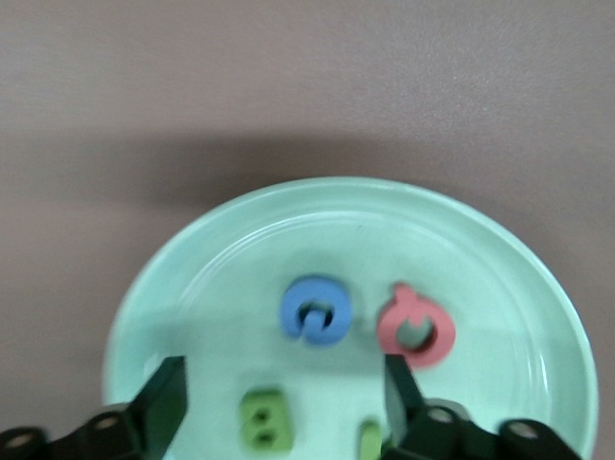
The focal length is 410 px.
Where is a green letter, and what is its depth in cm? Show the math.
Pixel: (265, 420)
Opposite edges: (264, 389), (267, 451)
Size in pixels = √((267 - 264)² + (451 - 389)²) = 62 px
Actual size ≈ 3.0 cm
Distance from the camera = focal length × actual size / size in pixels = 410 × 3.0 / 62 = 19.8 cm
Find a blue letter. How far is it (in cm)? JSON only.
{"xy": [312, 310], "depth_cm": 18.0}
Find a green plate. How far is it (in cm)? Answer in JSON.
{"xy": [350, 228], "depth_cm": 17.0}
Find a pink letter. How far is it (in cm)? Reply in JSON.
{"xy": [418, 326], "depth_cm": 17.7}
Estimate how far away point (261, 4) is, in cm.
15.9
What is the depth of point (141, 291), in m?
0.165
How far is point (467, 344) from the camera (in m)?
0.178
